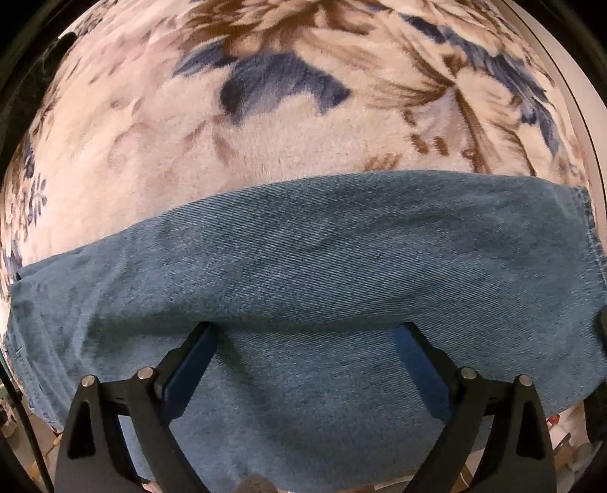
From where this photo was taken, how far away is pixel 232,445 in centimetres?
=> 11.0 centimetres.
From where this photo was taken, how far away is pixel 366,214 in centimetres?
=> 9.9 centimetres.
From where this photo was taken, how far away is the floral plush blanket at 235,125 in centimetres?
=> 13.3 centimetres.
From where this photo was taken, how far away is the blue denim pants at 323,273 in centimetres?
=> 10.0 centimetres.
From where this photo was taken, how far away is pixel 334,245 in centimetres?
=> 10.0 centimetres.
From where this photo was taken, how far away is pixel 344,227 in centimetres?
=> 9.9 centimetres.
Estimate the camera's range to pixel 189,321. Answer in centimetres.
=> 10.7 centimetres.
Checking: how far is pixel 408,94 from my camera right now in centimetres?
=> 12.8 centimetres.
